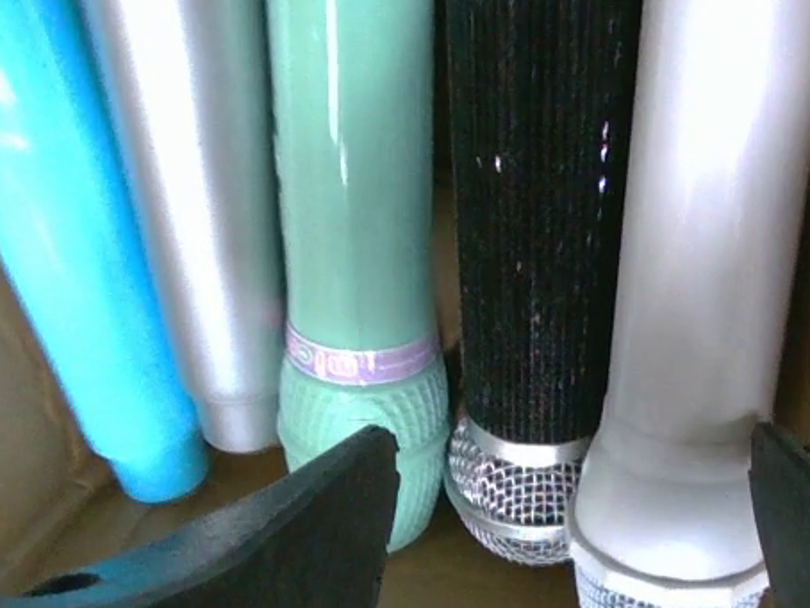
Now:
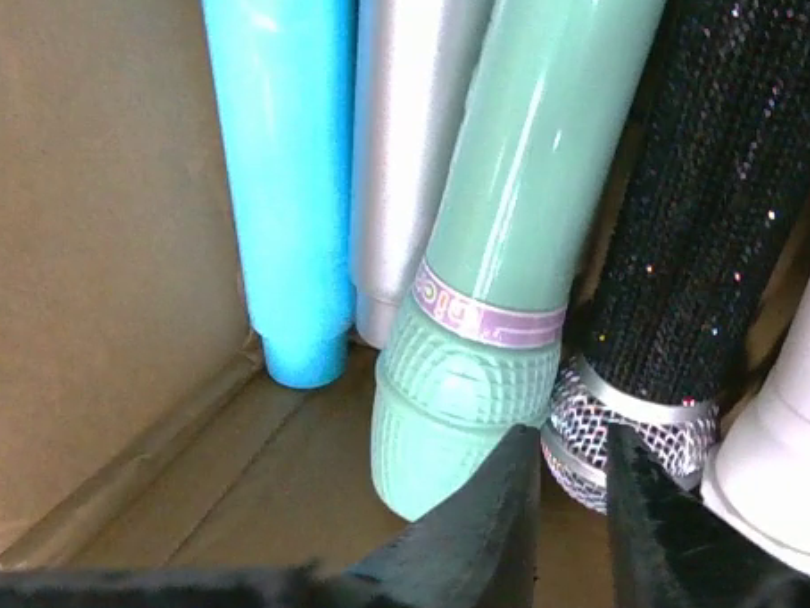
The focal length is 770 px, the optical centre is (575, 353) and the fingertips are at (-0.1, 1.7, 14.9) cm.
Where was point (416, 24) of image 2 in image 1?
[170, 119]
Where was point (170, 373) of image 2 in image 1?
out of view
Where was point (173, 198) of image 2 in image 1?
out of view
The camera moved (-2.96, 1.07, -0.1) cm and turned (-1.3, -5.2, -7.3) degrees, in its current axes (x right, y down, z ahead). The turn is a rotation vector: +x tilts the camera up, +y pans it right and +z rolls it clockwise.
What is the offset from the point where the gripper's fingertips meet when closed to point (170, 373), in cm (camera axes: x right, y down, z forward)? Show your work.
In image 1: out of view, so can't triangulate
Depth ≈ 20.5 cm
Right of the camera = (x - centre x) × depth / focal length = (170 - 575) × 20.5 / 770 = -10.8 cm
Down from the camera = (y - centre y) × depth / focal length = (373 - 353) × 20.5 / 770 = 0.5 cm
Offset = (right, down, depth) - fingertips = (-10.8, 0.5, 20.5) - (-0.1, 1.7, 14.9) = (-10.7, -1.2, 5.6) cm
Would the fingertips close on that exact spot? no
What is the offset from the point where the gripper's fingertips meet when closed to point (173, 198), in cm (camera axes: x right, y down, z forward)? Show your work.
In image 1: out of view, so can't triangulate
Depth ≈ 18.9 cm
Right of the camera = (x - centre x) × depth / focal length = (173 - 575) × 18.9 / 770 = -9.9 cm
Down from the camera = (y - centre y) × depth / focal length = (198 - 353) × 18.9 / 770 = -3.8 cm
Offset = (right, down, depth) - fingertips = (-9.9, -3.8, 18.9) - (-0.1, 1.7, 14.9) = (-9.8, -5.5, 4.0) cm
Would the fingertips close on that exact spot? no
